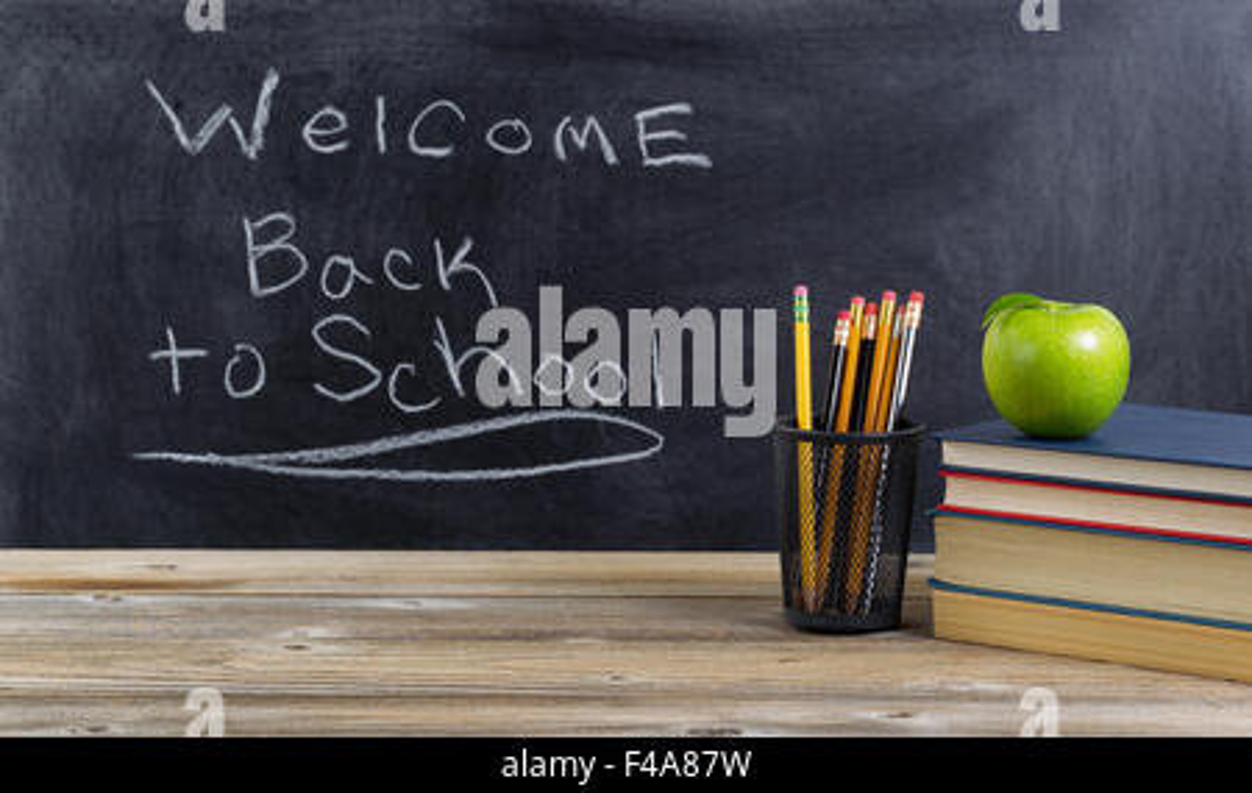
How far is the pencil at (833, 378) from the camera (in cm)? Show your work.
Edge pixels: (845, 310), (827, 431)
Physical span across the view ~ 6.1 cm
Span in the image = sqrt((845 - 827)**2 + (431 - 310)**2) = 122 px
Focal length ~ 3210 px
Distance = focal length * physical span / span in the image = 3210 * 6.1 / 122 = 160.5 cm
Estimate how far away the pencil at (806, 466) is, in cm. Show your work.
Edge pixels: (800, 286), (810, 609)
Physical span across the view ~ 15.9 cm
Span in the image = sqrt((810 - 800)**2 + (609 - 286)**2) = 323 px
Distance = focal length * physical span / span in the image = 3210 * 15.9 / 323 = 158.0 cm
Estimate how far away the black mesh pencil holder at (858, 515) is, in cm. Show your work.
Edge pixels: (852, 432), (851, 634)
Physical span across the view ~ 9.9 cm
Span in the image = sqrt((852 - 851)**2 + (634 - 432)**2) = 202 px
Distance = focal length * physical span / span in the image = 3210 * 9.9 / 202 = 157.3 cm
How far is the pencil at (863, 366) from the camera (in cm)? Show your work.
Edge pixels: (872, 302), (857, 431)
Physical span across the view ~ 6.4 cm
Span in the image = sqrt((872 - 857)**2 + (431 - 302)**2) = 130 px
Distance = focal length * physical span / span in the image = 3210 * 6.4 / 130 = 158.0 cm
